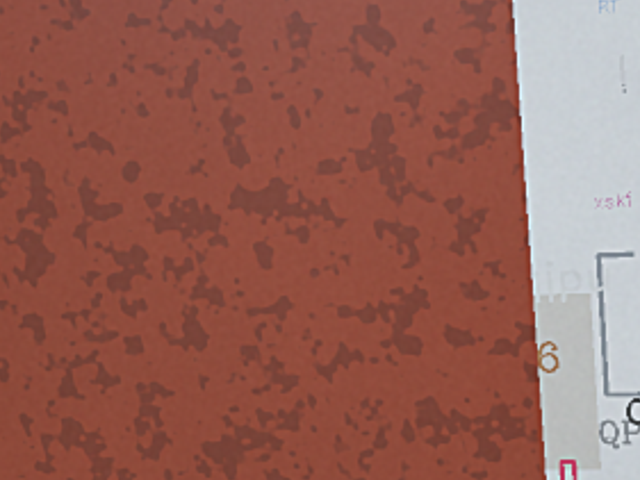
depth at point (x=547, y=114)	7 inches
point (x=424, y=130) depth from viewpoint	8 inches
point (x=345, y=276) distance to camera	8 inches
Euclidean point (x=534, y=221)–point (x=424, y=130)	1 inch
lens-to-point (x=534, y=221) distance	8 inches
